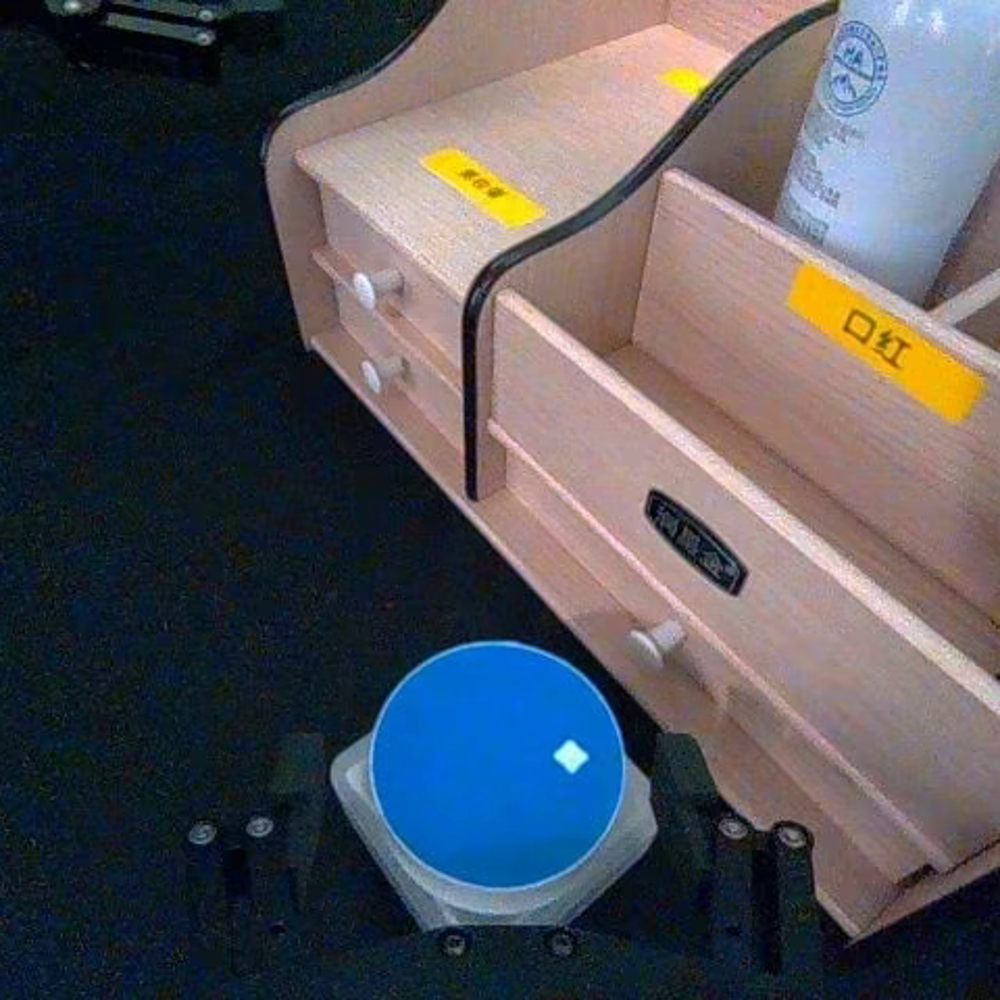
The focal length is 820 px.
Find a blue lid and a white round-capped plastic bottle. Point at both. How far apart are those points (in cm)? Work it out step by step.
Blue lid: pixel (501, 761), depth ~ 17.0 cm
White round-capped plastic bottle: pixel (926, 84), depth ~ 16.8 cm
Offset across the image ~ 16.6 cm
Depth offset = 17.0 - 16.8 = 0.2 cm
Total distance = sqrt(offset across the image**2 + depth offset**2) = sqrt(16.6**2 + 0.2**2) = 16.6 cm
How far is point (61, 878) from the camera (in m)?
0.209
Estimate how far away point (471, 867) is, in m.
0.157
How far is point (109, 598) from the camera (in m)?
0.261
